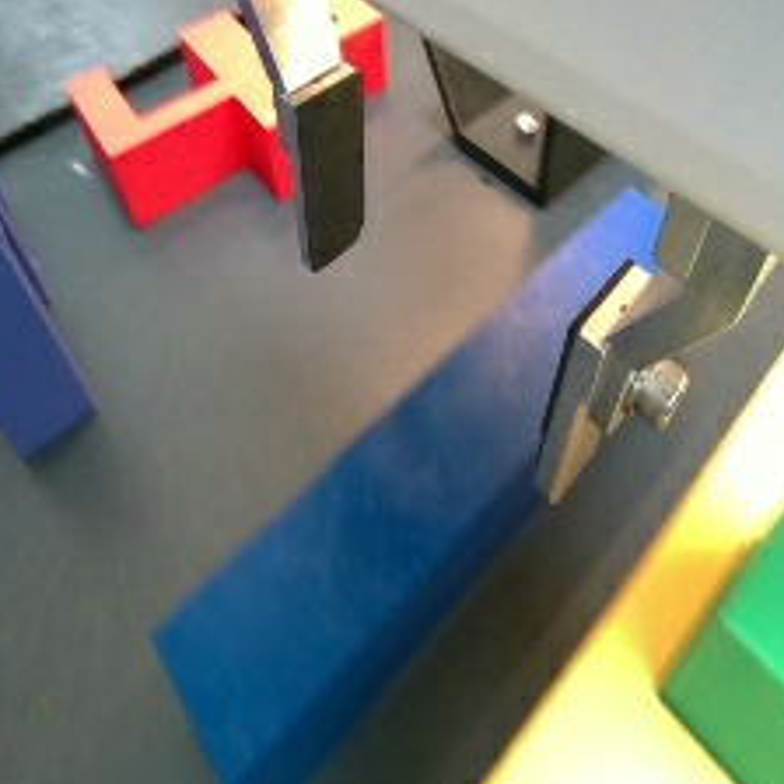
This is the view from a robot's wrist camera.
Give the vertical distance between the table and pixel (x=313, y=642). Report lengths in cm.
4
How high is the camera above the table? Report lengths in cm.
16
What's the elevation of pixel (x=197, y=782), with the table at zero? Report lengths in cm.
0
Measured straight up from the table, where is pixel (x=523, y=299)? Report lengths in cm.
4
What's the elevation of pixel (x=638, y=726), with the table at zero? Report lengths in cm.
5
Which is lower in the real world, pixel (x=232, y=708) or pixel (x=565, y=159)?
pixel (x=565, y=159)
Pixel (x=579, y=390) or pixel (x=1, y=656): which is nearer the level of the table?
pixel (x=1, y=656)
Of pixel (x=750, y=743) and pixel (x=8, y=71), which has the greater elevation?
pixel (x=750, y=743)
